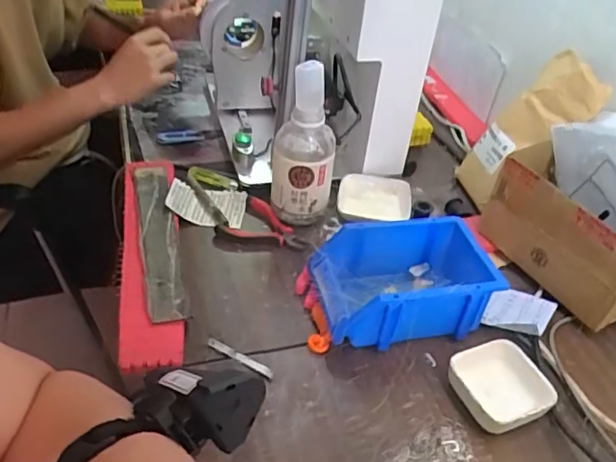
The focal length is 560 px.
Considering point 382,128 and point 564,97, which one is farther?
point 382,128

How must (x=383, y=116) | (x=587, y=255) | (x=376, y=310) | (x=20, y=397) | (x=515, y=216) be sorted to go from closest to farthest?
(x=20, y=397) < (x=376, y=310) < (x=587, y=255) < (x=515, y=216) < (x=383, y=116)

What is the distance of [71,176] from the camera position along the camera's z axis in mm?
948

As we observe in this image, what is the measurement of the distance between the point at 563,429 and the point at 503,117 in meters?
0.487

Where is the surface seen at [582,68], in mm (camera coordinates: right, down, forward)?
(368, -217, 752)

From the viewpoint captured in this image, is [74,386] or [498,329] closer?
[74,386]

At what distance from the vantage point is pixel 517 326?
0.627m

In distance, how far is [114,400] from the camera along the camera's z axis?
1.154 feet

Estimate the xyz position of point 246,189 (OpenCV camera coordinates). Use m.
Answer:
(-0.085, -0.058, 0.785)

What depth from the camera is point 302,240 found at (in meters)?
0.719

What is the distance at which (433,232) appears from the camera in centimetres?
67.1

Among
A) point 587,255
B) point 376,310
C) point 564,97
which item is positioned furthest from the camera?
point 564,97

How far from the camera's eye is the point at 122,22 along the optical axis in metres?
0.843

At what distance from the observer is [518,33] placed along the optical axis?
103.8 centimetres

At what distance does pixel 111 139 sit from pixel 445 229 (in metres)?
0.641

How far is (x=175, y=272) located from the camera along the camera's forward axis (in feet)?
2.080

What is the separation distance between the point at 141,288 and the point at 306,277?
183mm

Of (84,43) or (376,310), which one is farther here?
(84,43)

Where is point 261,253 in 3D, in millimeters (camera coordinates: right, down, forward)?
(-58, 28, 709)

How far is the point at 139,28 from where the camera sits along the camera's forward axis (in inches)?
32.64

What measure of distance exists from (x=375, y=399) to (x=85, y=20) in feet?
2.780

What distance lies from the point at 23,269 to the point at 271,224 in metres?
0.457

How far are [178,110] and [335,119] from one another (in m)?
0.287
